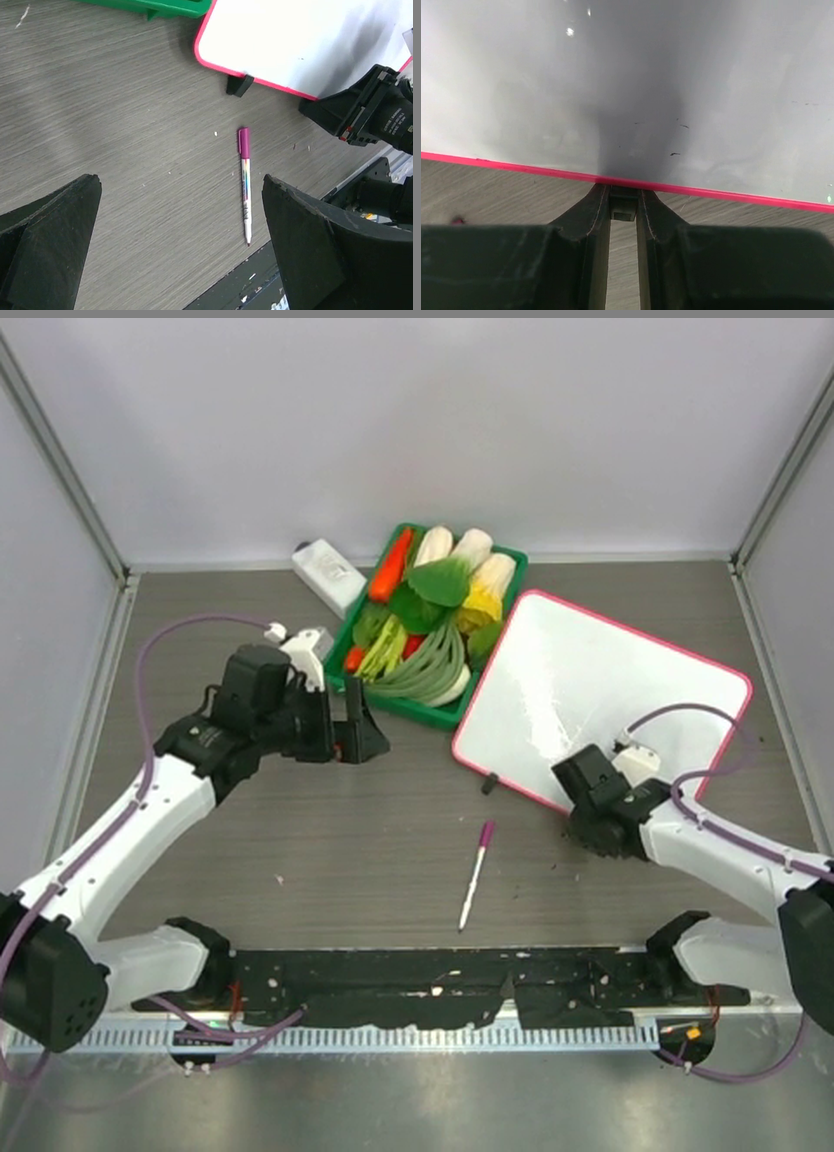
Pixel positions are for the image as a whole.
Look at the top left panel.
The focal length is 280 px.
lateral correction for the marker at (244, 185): right
